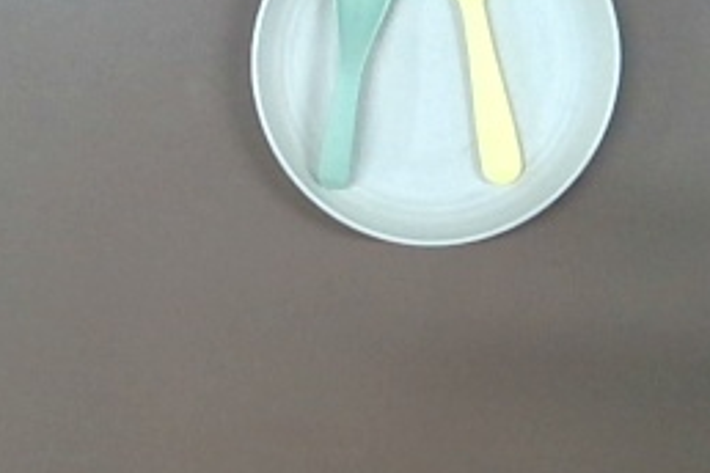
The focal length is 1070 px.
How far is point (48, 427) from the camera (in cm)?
64.7
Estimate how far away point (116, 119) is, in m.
0.616
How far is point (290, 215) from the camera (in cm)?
62.2
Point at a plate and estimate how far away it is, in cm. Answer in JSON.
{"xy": [419, 191], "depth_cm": 61.4}
